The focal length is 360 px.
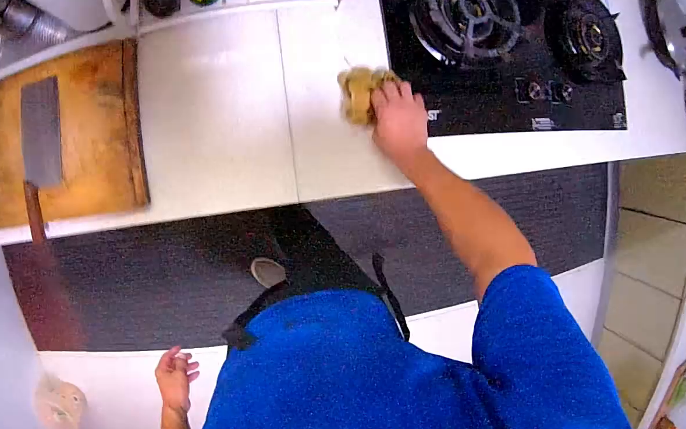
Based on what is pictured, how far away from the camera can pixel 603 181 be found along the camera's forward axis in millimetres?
1756

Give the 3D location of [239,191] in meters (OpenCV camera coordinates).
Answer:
(-0.182, -0.040, 0.613)

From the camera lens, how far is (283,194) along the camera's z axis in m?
0.633

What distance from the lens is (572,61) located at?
685 mm

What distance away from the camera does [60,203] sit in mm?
518

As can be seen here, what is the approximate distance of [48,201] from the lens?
0.509 meters

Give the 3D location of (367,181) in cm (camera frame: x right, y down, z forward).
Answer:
(4.5, -6.1, 65.9)

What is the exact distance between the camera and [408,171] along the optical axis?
540 millimetres

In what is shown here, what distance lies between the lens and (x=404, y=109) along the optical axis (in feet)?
1.862

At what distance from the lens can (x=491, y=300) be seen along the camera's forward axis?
314 millimetres

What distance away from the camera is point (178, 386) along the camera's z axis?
0.547 m
